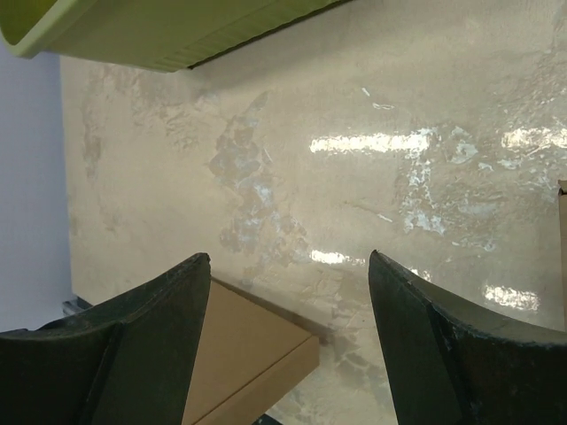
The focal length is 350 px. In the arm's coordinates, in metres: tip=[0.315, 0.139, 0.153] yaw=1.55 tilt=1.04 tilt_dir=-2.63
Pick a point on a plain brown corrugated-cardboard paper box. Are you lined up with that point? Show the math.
Plain brown corrugated-cardboard paper box: pixel (254, 354)
Going straight down, the gripper lands at: (412, 236)
Offset right in the picture ≈ -0.098 m
Offset up in the picture ≈ -0.094 m
Picture right, in the arm's axes = (cos(yaw), sin(yaw)) = (cos(1.55), sin(1.55)) = (0.021, 1.000)
Picture up, in the arm's axes = (-sin(yaw), cos(yaw)) = (-1.000, 0.021)
Move = offset right * picture right + offset up * picture up = -0.098 * (0.021, 1.000) + (-0.094) * (-1.000, 0.021) = (0.092, -0.100) m
New position = tip + move = (0.315, 0.139) + (0.092, -0.100) = (0.407, 0.039) m
Distance to move = sqrt(0.092^2 + (-0.100)^2) = 0.136 m
Lined up (within 0.02 m)? 0.136 >= 0.02, so no
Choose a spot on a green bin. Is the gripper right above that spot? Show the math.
Green bin: pixel (166, 35)
Going straight down, the gripper lands at: (412, 236)
Offset right in the picture ≈ -0.170 m
Offset up in the picture ≈ 0.162 m
Picture right, in the arm's axes = (cos(yaw), sin(yaw)) = (cos(1.55), sin(1.55)) = (0.021, 1.000)
Picture up, in the arm's axes = (-sin(yaw), cos(yaw)) = (-1.000, 0.021)
Move = offset right * picture right + offset up * picture up = -0.170 * (0.021, 1.000) + 0.162 * (-1.000, 0.021) = (-0.166, -0.167) m
New position = tip + move = (0.315, 0.139) + (-0.166, -0.167) = (0.149, -0.028) m
Distance to move = sqrt((-0.166)^2 + (-0.167)^2) = 0.235 m
Lined up (within 0.02 m)? 0.235 >= 0.02, so no
